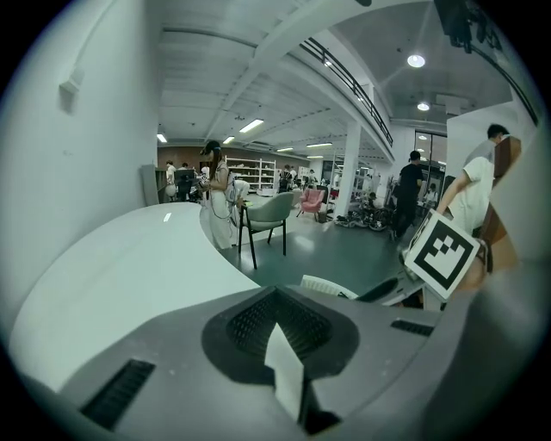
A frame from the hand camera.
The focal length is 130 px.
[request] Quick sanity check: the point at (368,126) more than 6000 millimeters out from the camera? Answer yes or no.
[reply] no
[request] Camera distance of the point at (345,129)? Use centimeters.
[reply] 318.6 centimeters
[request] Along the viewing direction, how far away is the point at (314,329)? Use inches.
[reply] 2.5 inches
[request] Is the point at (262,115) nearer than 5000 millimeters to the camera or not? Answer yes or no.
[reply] yes
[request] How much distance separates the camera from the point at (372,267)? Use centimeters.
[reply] 140.4 centimeters
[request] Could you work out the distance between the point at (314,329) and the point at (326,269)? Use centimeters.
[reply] 152.3 centimeters
